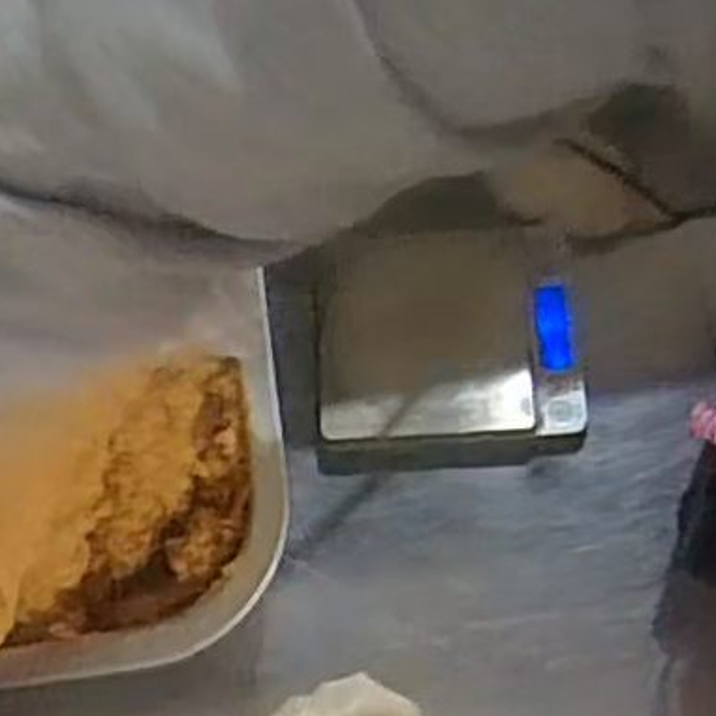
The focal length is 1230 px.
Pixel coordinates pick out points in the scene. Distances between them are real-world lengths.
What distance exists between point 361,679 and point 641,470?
0.16 metres

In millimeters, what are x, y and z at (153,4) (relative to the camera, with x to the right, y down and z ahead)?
(-40, -68, 233)

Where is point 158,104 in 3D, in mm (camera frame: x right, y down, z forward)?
(-39, -50, 238)

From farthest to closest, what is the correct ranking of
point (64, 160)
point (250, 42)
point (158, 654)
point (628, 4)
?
point (158, 654) > point (64, 160) > point (250, 42) > point (628, 4)

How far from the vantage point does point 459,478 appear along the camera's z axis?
0.58 meters

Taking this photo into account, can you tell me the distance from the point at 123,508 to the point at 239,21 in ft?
0.89

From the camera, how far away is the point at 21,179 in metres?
0.26

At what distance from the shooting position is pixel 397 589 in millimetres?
579

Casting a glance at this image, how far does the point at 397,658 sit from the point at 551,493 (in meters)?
0.10

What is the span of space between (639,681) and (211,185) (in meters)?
0.39

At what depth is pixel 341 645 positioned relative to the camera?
0.57m

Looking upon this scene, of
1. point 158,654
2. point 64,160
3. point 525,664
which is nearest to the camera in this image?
point 64,160

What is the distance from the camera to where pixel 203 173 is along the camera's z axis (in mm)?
254

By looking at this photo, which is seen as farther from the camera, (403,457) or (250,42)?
(403,457)

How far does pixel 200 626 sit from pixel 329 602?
15.5 cm

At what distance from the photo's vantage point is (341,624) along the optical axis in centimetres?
57.4

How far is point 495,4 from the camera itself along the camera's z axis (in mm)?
218

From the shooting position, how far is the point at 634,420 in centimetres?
58.6

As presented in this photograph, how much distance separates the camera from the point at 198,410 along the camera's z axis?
466mm

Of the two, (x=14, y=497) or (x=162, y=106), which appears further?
(x=14, y=497)

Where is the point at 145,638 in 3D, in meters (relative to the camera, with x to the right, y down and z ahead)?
(-0.071, 0.092, 0.429)

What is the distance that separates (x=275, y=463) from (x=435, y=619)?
0.17 metres

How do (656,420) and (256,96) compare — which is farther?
(656,420)
